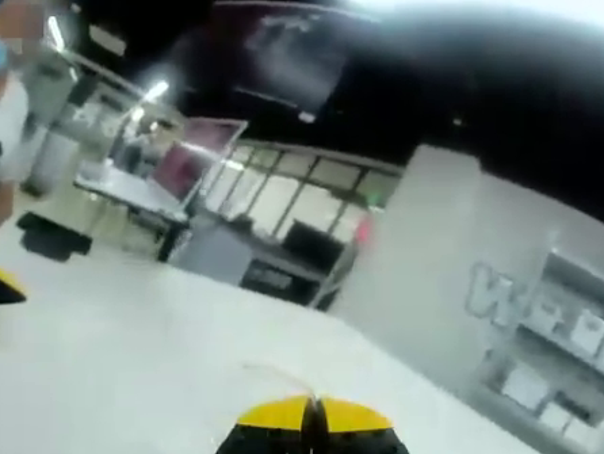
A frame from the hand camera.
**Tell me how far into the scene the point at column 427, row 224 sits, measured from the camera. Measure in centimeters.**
254.0 cm

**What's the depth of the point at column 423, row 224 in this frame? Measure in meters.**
2.565 m

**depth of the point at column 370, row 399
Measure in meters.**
0.494 m

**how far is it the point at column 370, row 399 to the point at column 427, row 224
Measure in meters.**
2.328 m

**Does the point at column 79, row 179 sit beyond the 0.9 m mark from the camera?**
nope

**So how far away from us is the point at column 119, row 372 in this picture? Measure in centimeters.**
23.4 cm

